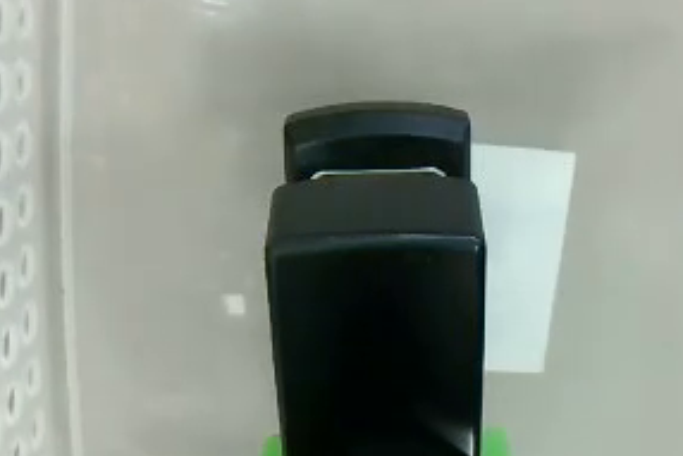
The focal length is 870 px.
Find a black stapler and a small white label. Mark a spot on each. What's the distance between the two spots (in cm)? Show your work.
Black stapler: pixel (376, 445), depth ~ 10.9 cm
Small white label: pixel (528, 261), depth ~ 18.4 cm
Offset across the image ~ 4.0 cm
Depth offset = 18.4 - 10.9 = 7.5 cm
Straight-line distance = sqrt(offset across the image**2 + depth offset**2) = sqrt(4.0**2 + 7.5**2) = 8.5 cm
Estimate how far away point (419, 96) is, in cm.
17.2
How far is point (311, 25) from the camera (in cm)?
16.6
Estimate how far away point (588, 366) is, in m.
0.192
